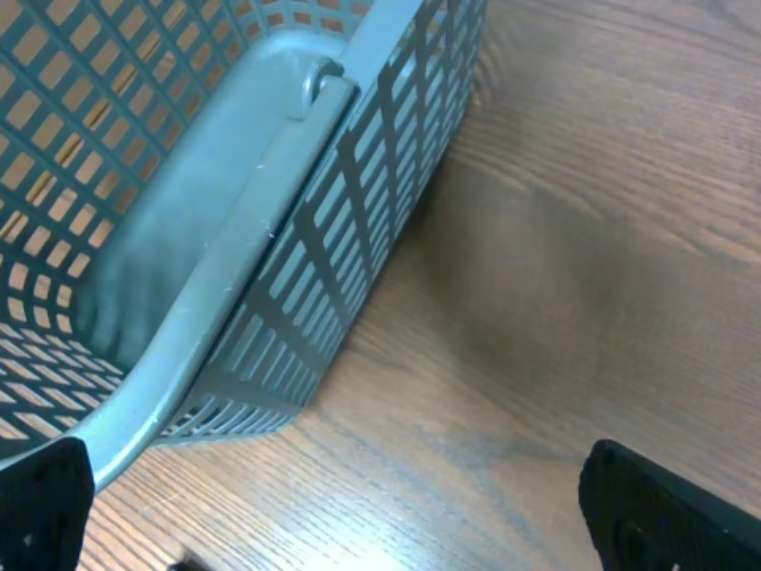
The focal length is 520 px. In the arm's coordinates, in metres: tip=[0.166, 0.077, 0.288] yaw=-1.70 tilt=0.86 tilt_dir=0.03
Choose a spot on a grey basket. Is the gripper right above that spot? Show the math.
Grey basket: at (126, 172)
Going straight down, the gripper lands at: (405, 491)
Offset right in the image ≈ -0.224 m
Offset up in the image ≈ 0.252 m
Image right, in the arm's axes = (cos(yaw), sin(yaw)) = (cos(-1.70), sin(-1.70)) = (-0.129, -0.992)
Image up, in the arm's axes = (-sin(yaw), cos(yaw)) = (0.992, -0.129)
Move = offset right × image right + offset up × image up = -0.224 × (-0.129, -0.992) + 0.252 × (0.992, -0.129) = (0.279, 0.190) m
Goal = tip + move = (0.166, 0.077) + (0.279, 0.190) = (0.445, 0.267) m
Distance to move = √(0.279² + 0.190²) = 0.338 m
Lined up (within 0.02 m)? 0.338 ≥ 0.02, so no
